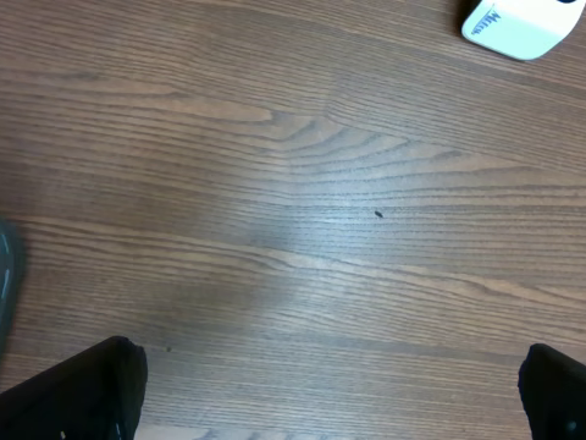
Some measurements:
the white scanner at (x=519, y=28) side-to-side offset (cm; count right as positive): 17
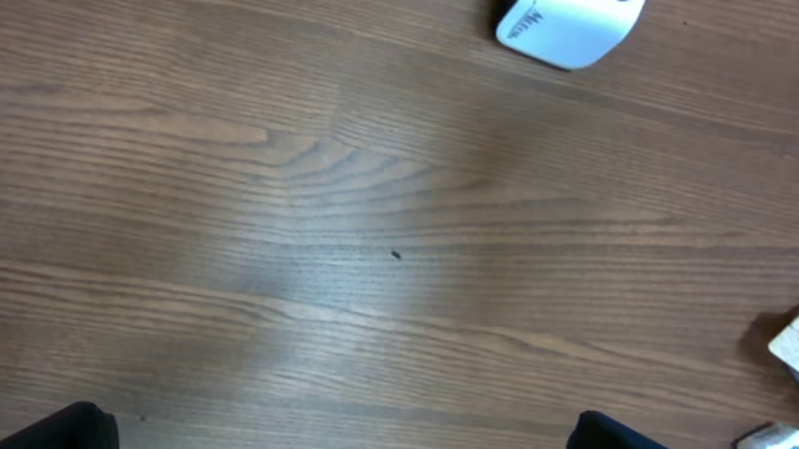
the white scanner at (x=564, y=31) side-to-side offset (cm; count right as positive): 17
